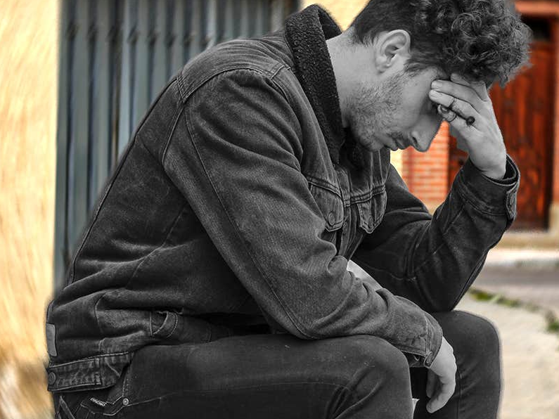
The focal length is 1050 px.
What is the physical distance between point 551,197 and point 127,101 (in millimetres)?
10927

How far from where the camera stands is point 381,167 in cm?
269

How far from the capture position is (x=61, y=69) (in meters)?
4.36

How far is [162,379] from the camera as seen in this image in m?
2.21

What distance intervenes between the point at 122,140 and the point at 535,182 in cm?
1091

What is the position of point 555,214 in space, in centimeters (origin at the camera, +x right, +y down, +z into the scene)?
(383, 7, 1431)

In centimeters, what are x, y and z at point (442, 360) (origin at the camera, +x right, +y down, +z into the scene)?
(37, 34, 234)

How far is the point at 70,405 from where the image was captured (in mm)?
2387

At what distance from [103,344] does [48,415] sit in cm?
134

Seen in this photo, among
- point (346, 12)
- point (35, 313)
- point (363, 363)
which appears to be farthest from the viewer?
point (346, 12)

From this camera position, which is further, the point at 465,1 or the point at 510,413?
the point at 510,413

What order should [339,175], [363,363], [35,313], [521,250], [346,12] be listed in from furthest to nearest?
[521,250] → [346,12] → [35,313] → [339,175] → [363,363]

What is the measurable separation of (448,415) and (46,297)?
197 cm

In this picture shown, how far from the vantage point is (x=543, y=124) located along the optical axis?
1469cm

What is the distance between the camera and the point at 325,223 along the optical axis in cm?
238

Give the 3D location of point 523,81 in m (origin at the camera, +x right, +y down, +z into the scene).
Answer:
(3.45, -1.81, 14.63)

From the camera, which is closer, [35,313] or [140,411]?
[140,411]

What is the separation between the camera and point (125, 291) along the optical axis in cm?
225

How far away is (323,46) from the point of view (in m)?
2.39

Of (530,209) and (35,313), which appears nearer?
(35,313)

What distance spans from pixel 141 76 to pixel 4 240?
1093mm

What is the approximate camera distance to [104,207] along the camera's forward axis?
2.35 m

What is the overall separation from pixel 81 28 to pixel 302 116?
2331mm
